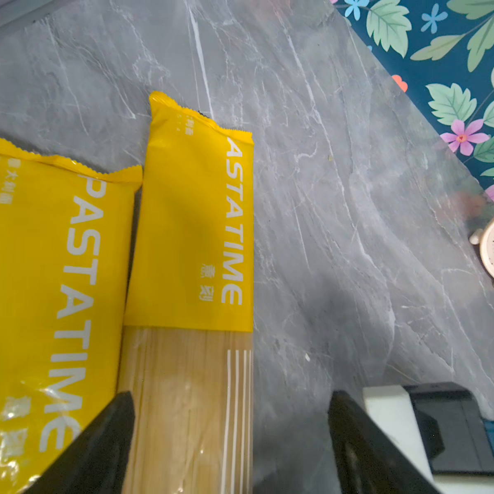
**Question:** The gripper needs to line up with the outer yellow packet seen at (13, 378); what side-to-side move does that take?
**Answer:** Just about 9.6 cm left.

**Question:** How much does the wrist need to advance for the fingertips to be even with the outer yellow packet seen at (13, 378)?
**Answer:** Close to 2.5 cm.

